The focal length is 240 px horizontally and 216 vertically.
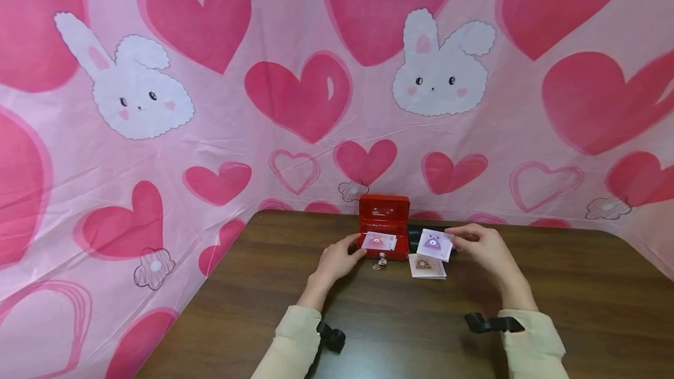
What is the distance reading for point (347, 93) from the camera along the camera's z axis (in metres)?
0.527

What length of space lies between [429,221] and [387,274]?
0.252 meters

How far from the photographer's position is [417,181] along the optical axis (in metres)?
0.637

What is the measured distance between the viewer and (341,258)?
51.3 centimetres

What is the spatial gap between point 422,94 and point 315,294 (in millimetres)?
489

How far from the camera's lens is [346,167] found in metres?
0.650

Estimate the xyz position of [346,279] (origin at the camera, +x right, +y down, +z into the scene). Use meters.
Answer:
(0.021, 0.230, 0.554)

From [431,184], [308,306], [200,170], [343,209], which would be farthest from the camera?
[343,209]

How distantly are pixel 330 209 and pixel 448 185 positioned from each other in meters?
0.343

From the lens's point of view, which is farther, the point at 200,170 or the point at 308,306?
the point at 200,170

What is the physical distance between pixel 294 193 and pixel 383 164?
0.937 ft

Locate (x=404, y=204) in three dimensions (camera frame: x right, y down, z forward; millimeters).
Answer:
(169, 46, 618)

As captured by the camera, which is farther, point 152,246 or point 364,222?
point 364,222

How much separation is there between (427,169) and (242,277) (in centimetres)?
52.8

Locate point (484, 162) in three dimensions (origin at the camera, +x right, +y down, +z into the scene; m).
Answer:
(0.351, -0.068, 0.586)

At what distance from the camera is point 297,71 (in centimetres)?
53.5

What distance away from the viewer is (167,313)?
47.8cm

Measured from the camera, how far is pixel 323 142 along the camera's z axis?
0.612 meters

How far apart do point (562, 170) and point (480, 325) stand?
1.467ft

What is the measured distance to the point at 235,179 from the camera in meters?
0.628

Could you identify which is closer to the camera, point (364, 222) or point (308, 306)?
point (308, 306)

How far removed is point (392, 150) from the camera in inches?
23.51

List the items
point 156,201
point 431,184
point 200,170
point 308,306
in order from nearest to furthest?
point 308,306 → point 156,201 → point 200,170 → point 431,184
